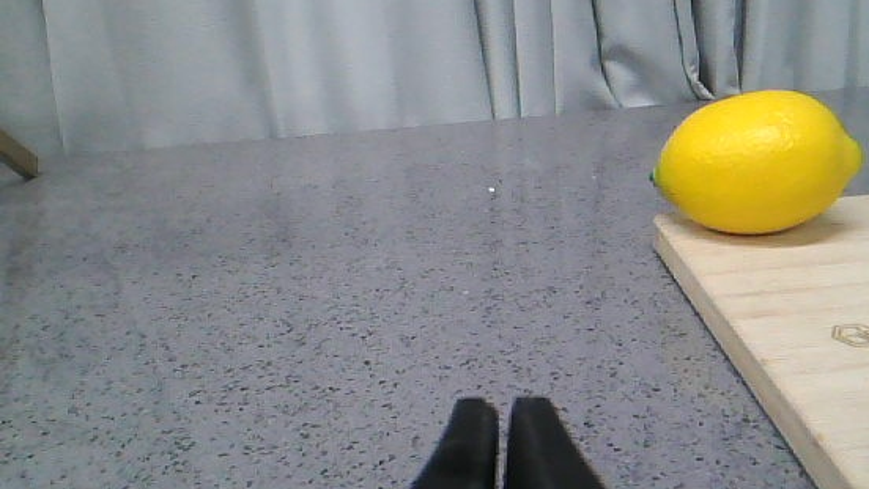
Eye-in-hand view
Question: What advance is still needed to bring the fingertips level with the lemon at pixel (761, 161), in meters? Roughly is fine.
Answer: 0.23 m

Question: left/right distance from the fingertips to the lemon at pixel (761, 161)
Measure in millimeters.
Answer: 114 mm right

